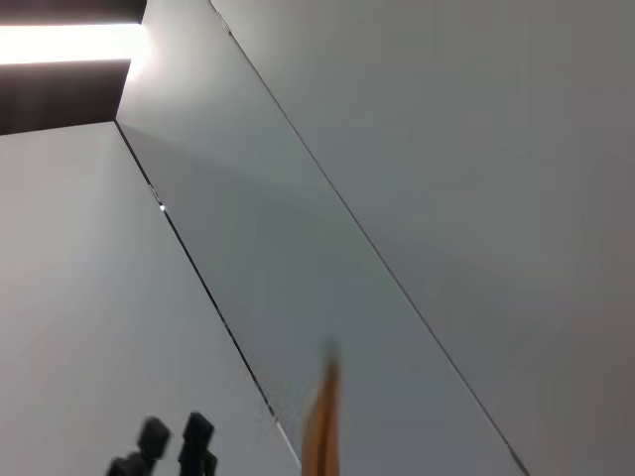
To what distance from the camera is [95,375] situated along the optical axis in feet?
3.080

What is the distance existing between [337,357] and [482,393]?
0.792 ft

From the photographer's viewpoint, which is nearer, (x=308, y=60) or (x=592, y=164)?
(x=592, y=164)

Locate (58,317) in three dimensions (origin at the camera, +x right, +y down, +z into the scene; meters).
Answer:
(-0.425, 0.126, 0.969)

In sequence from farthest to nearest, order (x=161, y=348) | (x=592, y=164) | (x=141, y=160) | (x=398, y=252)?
(x=141, y=160), (x=161, y=348), (x=398, y=252), (x=592, y=164)

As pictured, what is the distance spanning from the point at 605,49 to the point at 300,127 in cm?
40.7

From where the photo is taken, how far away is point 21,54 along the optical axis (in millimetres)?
1120

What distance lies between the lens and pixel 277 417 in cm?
100.7

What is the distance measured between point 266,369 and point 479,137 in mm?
573

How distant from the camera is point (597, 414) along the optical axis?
56.4cm

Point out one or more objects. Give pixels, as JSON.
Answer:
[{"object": "bag", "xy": [321, 421]}]

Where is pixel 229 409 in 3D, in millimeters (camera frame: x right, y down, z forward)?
(-154, 278, 987)

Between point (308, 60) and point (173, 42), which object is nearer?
point (308, 60)

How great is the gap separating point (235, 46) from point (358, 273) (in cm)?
38.2

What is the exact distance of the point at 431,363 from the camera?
2.334ft

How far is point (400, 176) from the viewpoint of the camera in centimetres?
68.7

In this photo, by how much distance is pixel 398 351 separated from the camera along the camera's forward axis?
29.56 inches

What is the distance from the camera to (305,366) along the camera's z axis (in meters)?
0.914
